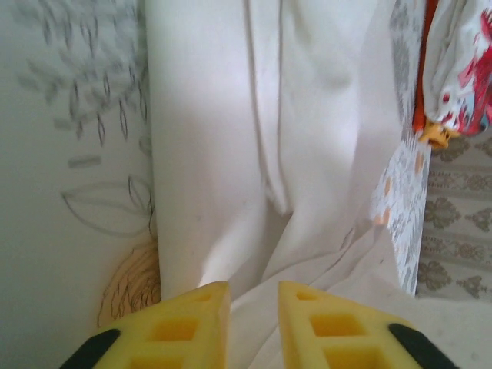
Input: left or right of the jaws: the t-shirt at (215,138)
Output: left
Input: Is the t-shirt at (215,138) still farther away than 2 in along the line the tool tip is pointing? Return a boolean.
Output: false
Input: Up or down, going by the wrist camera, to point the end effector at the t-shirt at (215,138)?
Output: up
